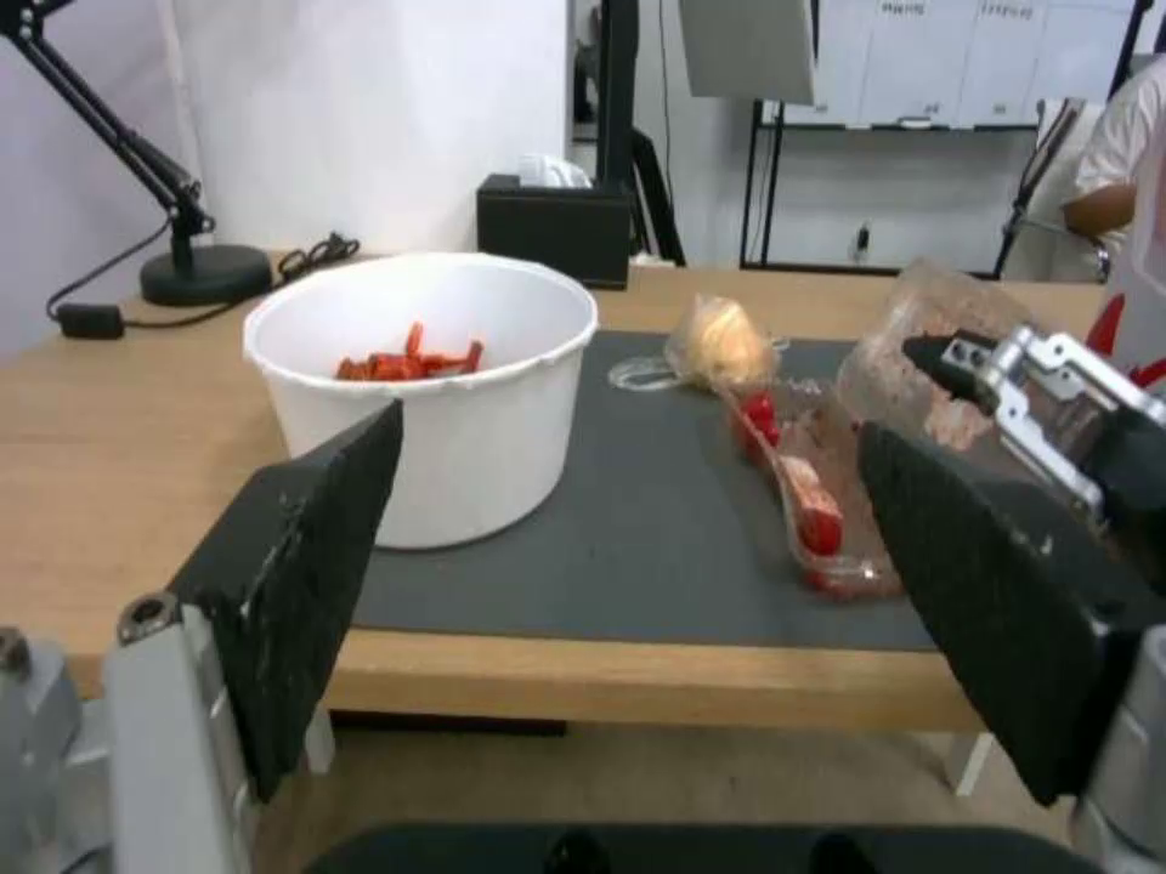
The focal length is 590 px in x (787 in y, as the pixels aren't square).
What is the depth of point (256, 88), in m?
0.815
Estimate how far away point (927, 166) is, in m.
2.983
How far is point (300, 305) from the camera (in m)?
0.428
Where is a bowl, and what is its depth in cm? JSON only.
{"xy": [425, 387], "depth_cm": 30.7}
